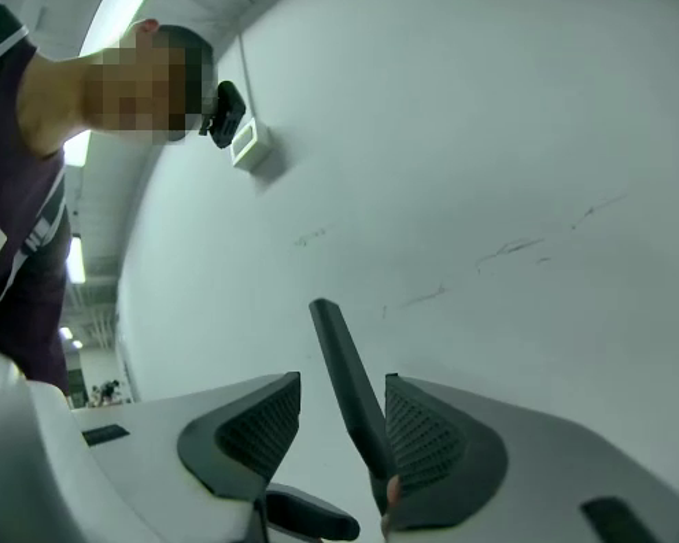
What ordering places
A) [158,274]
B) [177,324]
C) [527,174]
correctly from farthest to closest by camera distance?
[158,274]
[177,324]
[527,174]

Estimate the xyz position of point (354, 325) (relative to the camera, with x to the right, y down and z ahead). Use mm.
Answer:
(22, 81, 304)

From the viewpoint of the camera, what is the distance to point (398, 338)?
272mm

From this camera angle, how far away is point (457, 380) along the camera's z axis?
0.23 m

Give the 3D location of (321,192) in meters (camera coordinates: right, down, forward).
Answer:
(-0.030, -0.132, 0.332)

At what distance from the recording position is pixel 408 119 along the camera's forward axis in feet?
0.83

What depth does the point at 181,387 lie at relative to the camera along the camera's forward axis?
667 millimetres

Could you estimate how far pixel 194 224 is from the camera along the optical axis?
0.58 m

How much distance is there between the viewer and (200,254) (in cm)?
54.5

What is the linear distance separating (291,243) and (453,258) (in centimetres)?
26.4

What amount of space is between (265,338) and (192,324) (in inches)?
14.09

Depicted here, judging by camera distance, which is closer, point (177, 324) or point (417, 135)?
point (417, 135)

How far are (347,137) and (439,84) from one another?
16.7 centimetres

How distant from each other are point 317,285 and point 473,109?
35.2 centimetres

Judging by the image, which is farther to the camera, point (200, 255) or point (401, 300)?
point (200, 255)

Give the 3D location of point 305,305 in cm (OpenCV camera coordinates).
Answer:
(-5.9, 5.8, 34.9)

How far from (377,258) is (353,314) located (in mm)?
92

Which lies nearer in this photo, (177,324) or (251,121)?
(251,121)

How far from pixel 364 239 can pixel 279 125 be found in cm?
33.2

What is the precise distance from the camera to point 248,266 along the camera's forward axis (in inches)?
16.85

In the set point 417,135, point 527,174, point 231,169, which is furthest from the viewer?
point 231,169

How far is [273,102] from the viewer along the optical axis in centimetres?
39.7

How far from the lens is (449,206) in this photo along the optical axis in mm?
234
